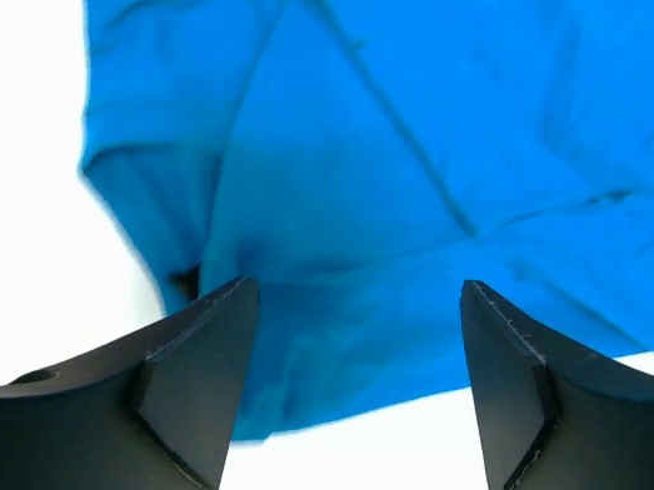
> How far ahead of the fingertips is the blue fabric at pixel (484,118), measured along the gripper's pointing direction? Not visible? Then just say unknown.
The forward offset of the blue fabric at pixel (484,118) from the gripper's fingertips along the gripper's pointing direction is 117 millimeters.
